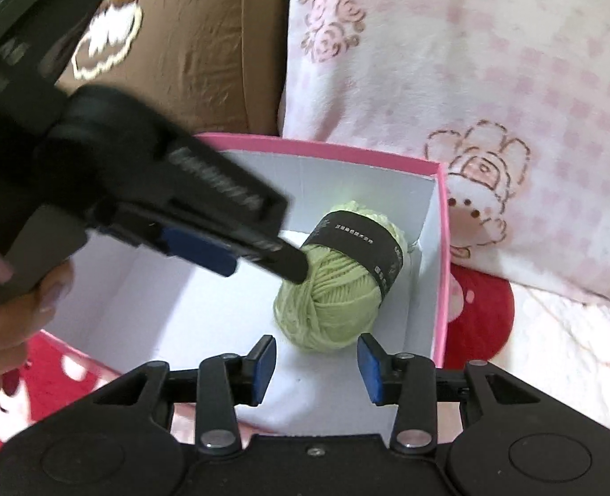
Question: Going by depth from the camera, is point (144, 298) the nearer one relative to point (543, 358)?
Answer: No

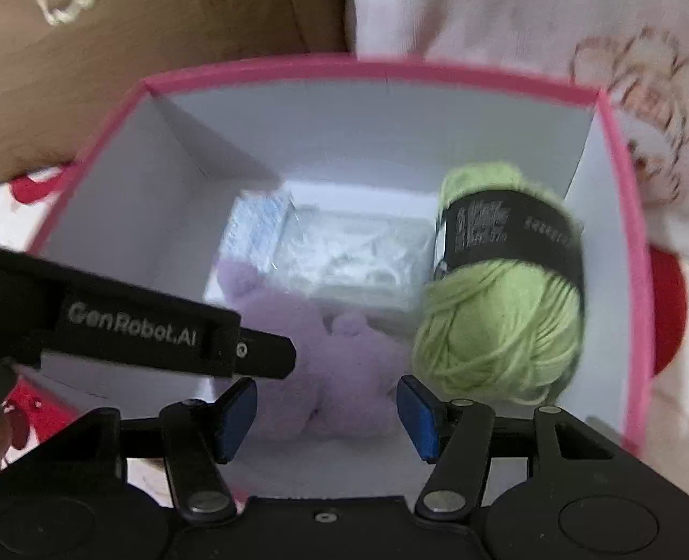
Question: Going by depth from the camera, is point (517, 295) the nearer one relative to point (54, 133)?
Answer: Yes

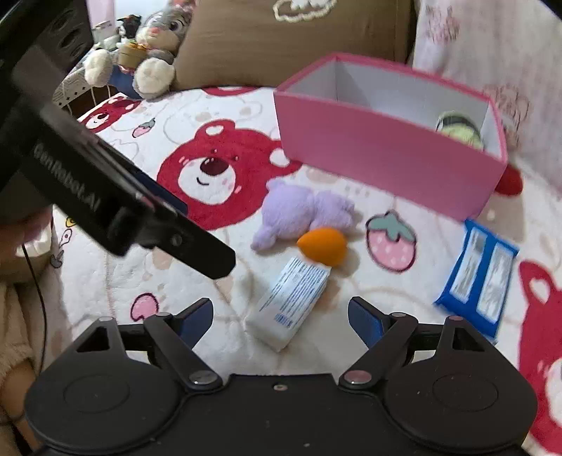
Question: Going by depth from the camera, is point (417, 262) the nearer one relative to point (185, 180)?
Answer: Yes

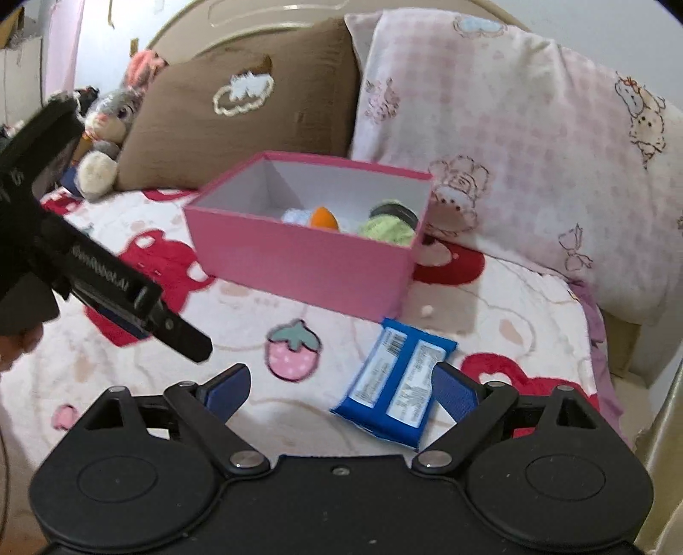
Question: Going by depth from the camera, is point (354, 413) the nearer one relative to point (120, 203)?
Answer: Yes

